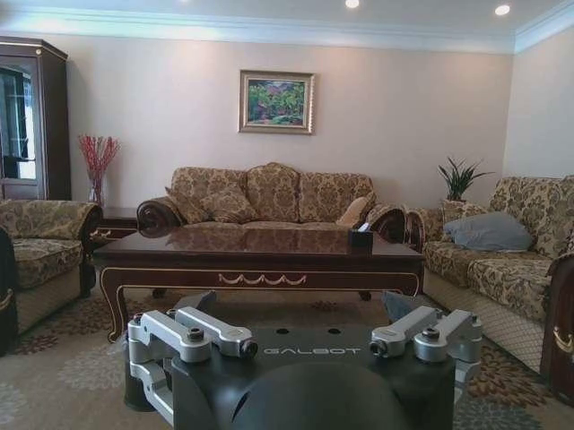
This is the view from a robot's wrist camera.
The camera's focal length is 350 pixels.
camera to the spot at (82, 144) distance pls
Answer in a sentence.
From the lens, the spot at (82, 144) is about 11.3 ft away.
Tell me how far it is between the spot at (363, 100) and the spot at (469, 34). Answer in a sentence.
The Euclidean distance from the spot at (363, 100) to the spot at (469, 34) measures 4.4 ft.
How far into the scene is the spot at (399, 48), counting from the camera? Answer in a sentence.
The camera is separated from the spot at (399, 48) by 12.3 ft.
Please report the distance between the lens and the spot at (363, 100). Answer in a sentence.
The spot at (363, 100) appears at a camera distance of 12.4 ft.
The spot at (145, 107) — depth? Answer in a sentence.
In camera coordinates, the spot at (145, 107) has a depth of 12.1 ft.
